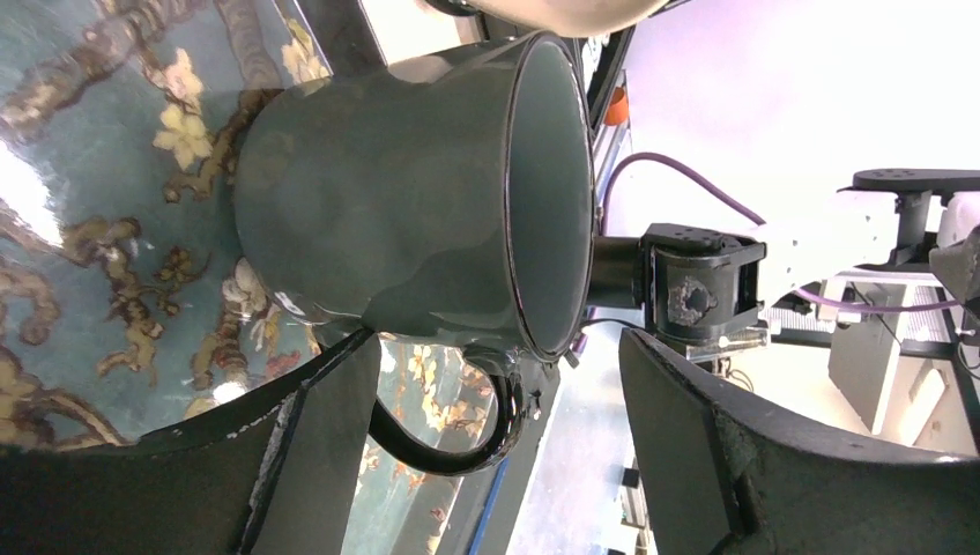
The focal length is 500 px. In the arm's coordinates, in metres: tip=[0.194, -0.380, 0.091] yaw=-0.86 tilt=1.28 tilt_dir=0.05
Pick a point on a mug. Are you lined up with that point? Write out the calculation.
Mug: at (447, 135)
Where the gripper would land, going straight down: (320, 329)
Gap right in the picture ≈ -0.041 m (measured in the arm's xy plane; from this camera angle, the point appears right of the landing spot)
Gap up in the picture ≈ 0.051 m
Picture right, in the arm's axes = (cos(yaw), sin(yaw)) = (cos(-0.86), sin(-0.86)) = (0.652, -0.758)
Picture up, in the arm's axes = (-sin(yaw), cos(yaw)) = (0.758, 0.652)
Move = gap right * picture right + gap up * picture up = -0.041 * (0.652, -0.758) + 0.051 * (0.758, 0.652) = (0.012, 0.064) m
Target = tip + move = (0.194, -0.380) + (0.012, 0.064) = (0.206, -0.316) m
Length of the move = sqrt(0.012^2 + 0.064^2) = 0.065 m
Lined up (within 0.02 m)? 0.065 >= 0.02, so no
